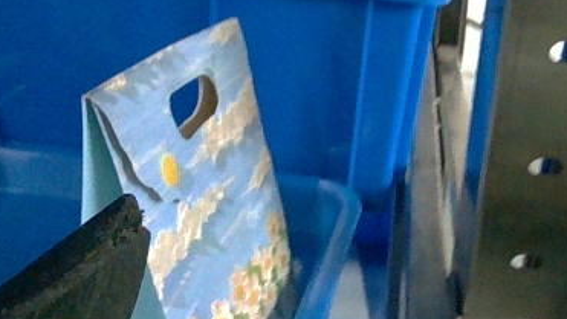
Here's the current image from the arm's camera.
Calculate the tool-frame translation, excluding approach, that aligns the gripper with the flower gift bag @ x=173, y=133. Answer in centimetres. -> left by 6.9, down by 5.1
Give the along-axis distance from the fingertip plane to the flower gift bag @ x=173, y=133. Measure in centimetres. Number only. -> 9.5
